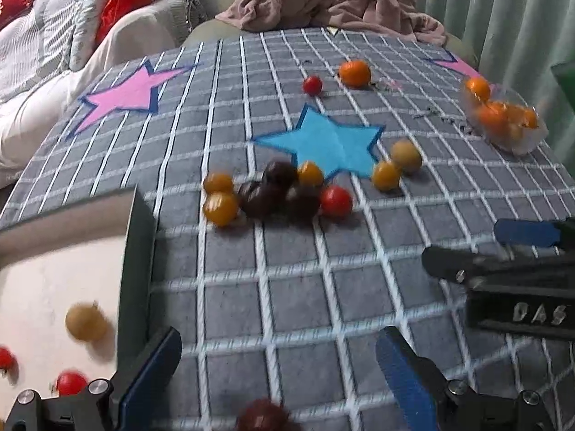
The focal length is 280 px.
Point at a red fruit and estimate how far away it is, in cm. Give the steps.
Location: (334, 198)
Endpoints: (320, 201), (352, 201)
Apparent span = 352 − 320 = 32 px
Physical span ≈ 2.1 cm
Depth = focal length × physical span ÷ apparent span = 280 × 2.1 ÷ 32 = 18.4 cm
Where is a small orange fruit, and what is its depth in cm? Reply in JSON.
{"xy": [355, 74], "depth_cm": 27.3}
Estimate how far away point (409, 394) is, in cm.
7.8
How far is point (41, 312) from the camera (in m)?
0.156
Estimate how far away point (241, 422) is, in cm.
11.3
